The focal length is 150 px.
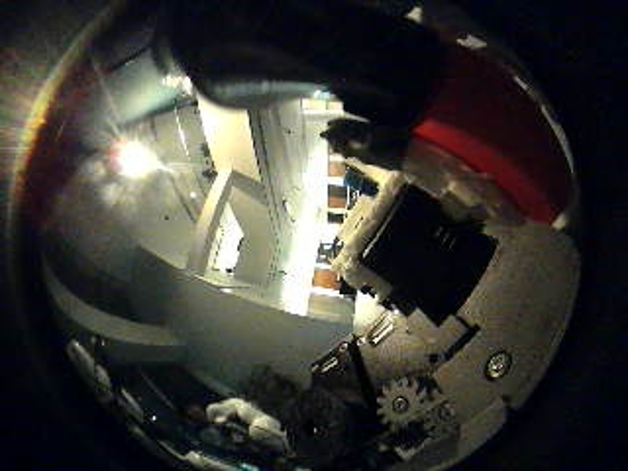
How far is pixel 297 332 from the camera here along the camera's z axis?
1.880 metres

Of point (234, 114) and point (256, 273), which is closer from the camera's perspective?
point (234, 114)

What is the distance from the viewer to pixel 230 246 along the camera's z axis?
16.591 ft

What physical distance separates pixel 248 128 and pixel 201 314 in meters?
3.867

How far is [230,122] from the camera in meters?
2.585

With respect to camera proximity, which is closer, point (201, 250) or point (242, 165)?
point (201, 250)

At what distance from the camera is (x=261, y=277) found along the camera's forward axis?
13.821ft

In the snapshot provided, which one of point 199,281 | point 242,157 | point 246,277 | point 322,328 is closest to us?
point 322,328

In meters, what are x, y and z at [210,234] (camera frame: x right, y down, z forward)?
(-2.342, 0.069, 3.012)

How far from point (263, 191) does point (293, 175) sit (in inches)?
66.92

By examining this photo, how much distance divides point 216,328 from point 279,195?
147.18 inches

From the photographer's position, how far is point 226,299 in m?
2.182

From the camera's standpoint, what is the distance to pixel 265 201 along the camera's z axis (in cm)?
383.9

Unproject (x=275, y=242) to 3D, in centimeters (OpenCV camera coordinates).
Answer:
(-116.6, 34.2, 459.8)

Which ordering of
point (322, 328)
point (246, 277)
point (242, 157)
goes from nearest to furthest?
1. point (322, 328)
2. point (242, 157)
3. point (246, 277)

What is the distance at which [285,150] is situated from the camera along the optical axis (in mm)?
4191

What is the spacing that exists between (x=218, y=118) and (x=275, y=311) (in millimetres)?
4166

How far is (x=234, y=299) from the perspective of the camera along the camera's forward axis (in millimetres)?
2172

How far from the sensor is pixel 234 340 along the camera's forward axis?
1887 mm

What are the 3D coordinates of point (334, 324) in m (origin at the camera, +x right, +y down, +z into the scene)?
(0.306, 1.316, 1.876)

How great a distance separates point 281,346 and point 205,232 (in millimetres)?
2778

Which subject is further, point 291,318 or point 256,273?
point 256,273

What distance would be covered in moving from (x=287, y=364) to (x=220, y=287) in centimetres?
180.3
